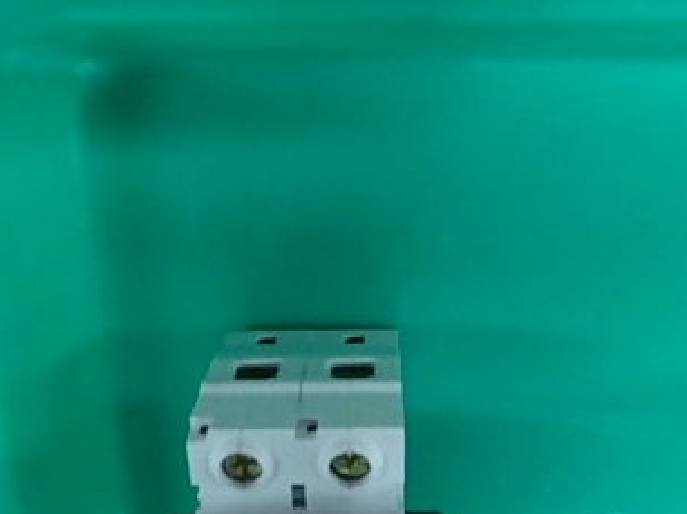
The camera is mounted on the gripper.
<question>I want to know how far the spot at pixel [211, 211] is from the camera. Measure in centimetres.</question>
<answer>17.6 cm</answer>
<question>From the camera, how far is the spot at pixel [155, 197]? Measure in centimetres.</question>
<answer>17.6 cm</answer>
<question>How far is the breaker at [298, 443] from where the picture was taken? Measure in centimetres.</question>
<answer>14.6 cm</answer>
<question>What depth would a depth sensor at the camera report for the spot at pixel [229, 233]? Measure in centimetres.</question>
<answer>17.8 cm</answer>
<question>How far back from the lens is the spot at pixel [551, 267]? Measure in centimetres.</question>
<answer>17.6 cm</answer>
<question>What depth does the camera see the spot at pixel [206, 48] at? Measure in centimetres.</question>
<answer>16.0 cm</answer>
